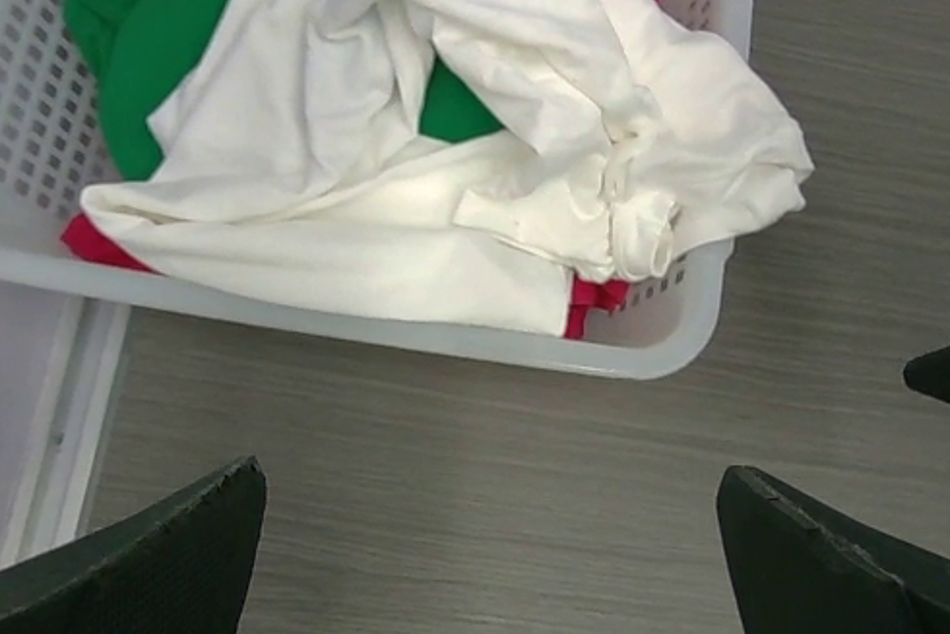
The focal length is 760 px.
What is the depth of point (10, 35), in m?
0.342
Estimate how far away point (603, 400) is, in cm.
42.8
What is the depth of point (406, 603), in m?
0.395
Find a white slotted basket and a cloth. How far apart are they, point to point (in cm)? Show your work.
White slotted basket: pixel (4, 154), depth ≈ 34.4 cm
Cloth: pixel (638, 119), depth ≈ 31.5 cm
Gap across the image ≈ 28.5 cm
Depth gap = 34.4 - 31.5 = 2.9 cm
Total distance = √(gap across the image² + depth gap²) = √(28.5² + 2.9²) = 28.6 cm
